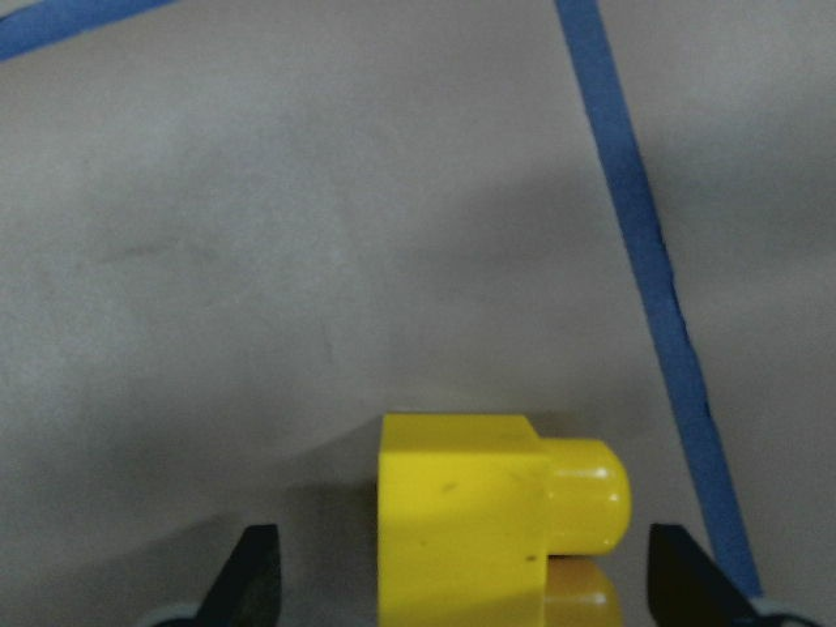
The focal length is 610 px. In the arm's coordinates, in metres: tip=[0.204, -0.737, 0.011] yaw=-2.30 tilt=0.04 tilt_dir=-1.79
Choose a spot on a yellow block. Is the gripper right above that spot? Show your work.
Yellow block: pixel (478, 524)
Spot straight below the gripper: (468, 533)
Offset right in the picture ≈ -0.001 m
Offset up in the picture ≈ 0.014 m
Picture right, in the arm's axes = (cos(yaw), sin(yaw)) = (cos(-2.30), sin(-2.30)) = (-0.666, -0.746)
Picture up, in the arm's axes = (-sin(yaw), cos(yaw)) = (0.746, -0.666)
Move = offset right · picture right + offset up · picture up = -0.001 · (-0.666, -0.746) + 0.014 · (0.746, -0.666) = (0.011, -0.009) m
New position = tip + move = (0.204, -0.737) + (0.011, -0.009) = (0.215, -0.746) m
Distance to move = √(0.011² + (-0.009)²) = 0.014 m
Lined up (within 0.02 m)? 0.014 < 0.02, so yes
